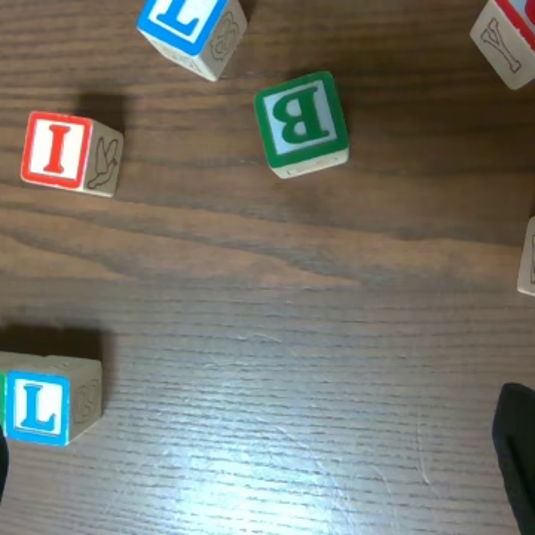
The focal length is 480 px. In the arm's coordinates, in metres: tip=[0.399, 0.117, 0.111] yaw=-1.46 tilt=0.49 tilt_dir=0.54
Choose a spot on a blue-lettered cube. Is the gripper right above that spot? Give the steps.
Blue-lettered cube: pixel (52, 409)
Going straight down, the gripper lands at: (293, 349)
Error right in the picture ≈ -0.099 m
Error up in the picture ≈ -0.025 m
Picture right, in the arm's axes = (cos(yaw), sin(yaw)) = (cos(-1.46), sin(-1.46)) = (0.111, -0.994)
Picture up, in the arm's axes = (-sin(yaw), cos(yaw)) = (0.994, 0.111)
Move = error right · picture right + error up · picture up = -0.099 · (0.111, -0.994) + (-0.025) · (0.994, 0.111) = (-0.036, 0.096) m
Goal = tip + move = (0.399, 0.117) + (-0.036, 0.096) = (0.363, 0.213) m
Length of the move = √((-0.036)² + 0.096²) = 0.103 m
Lined up (within 0.02 m)? 0.103 ≥ 0.02, so no
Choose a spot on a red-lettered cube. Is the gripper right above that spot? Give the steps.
Red-lettered cube: pixel (72, 146)
Going straight down, the gripper lands at: (293, 349)
Error right in the picture ≈ -0.088 m
Error up in the picture ≈ 0.085 m
Picture right, in the arm's axes = (cos(yaw), sin(yaw)) = (cos(-1.46), sin(-1.46)) = (0.111, -0.994)
Picture up, in the arm's axes = (-sin(yaw), cos(yaw)) = (0.994, 0.111)
Move = error right · picture right + error up · picture up = -0.088 · (0.111, -0.994) + 0.085 · (0.994, 0.111) = (0.075, 0.097) m
Goal = tip + move = (0.399, 0.117) + (0.075, 0.097) = (0.474, 0.214) m
Length of the move = √(0.075² + 0.097²) = 0.123 m
Lined up (within 0.02 m)? 0.123 ≥ 0.02, so no
